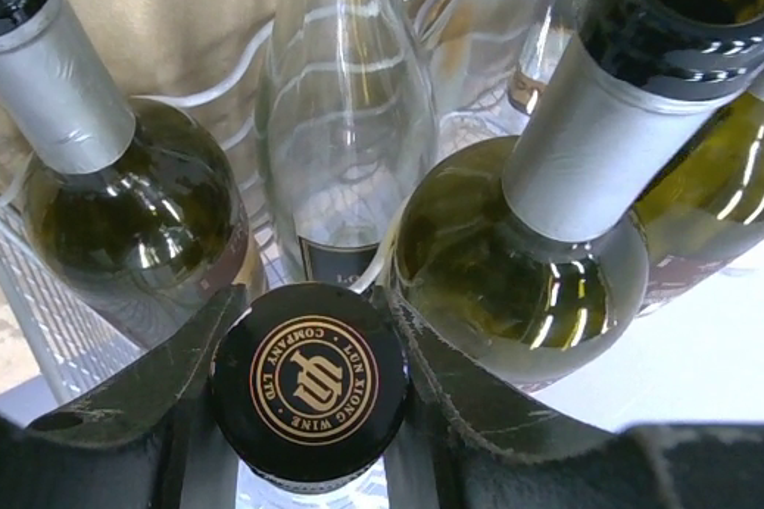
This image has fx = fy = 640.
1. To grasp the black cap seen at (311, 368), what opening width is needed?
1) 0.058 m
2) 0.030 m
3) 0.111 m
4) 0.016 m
2
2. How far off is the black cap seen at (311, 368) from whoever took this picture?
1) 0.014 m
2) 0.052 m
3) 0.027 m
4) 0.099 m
4
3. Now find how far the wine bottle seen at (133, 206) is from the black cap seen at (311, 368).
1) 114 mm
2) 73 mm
1
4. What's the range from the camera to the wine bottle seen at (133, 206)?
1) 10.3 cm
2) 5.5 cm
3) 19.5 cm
3
